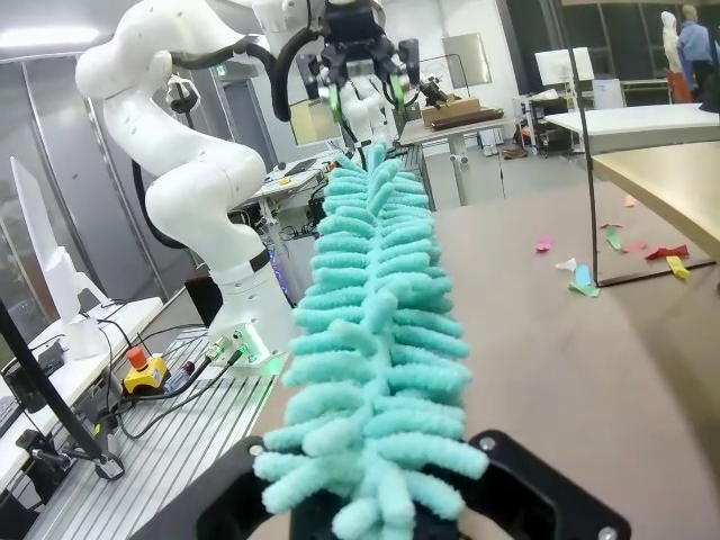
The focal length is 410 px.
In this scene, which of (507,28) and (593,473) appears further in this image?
(507,28)

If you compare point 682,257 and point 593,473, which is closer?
point 593,473

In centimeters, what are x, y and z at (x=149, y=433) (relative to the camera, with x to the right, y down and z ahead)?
(-39.1, 28.2, 64.4)

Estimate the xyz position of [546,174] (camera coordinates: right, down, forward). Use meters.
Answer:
(1.879, -1.076, 3.711)

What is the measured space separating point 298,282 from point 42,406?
71.17 inches

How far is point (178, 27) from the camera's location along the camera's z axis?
20.06 inches

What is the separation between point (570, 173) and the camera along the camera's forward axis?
3524mm

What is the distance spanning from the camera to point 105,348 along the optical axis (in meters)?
0.764

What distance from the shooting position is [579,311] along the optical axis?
0.411 m

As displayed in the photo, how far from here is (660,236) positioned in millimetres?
489

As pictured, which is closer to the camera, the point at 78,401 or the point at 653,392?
the point at 653,392

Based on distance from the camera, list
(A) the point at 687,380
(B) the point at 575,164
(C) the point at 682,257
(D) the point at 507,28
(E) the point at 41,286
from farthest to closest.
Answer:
(D) the point at 507,28, (B) the point at 575,164, (E) the point at 41,286, (C) the point at 682,257, (A) the point at 687,380

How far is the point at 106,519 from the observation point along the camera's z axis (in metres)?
0.466

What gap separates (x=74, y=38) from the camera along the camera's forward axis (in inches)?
88.98

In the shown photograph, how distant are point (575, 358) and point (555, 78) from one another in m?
4.997

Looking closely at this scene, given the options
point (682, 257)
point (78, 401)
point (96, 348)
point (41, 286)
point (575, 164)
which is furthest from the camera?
point (575, 164)

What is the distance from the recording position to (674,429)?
237 mm

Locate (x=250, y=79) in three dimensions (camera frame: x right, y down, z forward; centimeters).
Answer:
(-167.1, -307.1, 548.8)

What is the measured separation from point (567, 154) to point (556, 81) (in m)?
0.927

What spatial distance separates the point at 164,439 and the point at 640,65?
22.386 feet

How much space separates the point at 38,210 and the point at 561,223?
1.171 m

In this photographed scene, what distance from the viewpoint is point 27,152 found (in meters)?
2.244

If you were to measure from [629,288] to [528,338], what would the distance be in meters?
0.157
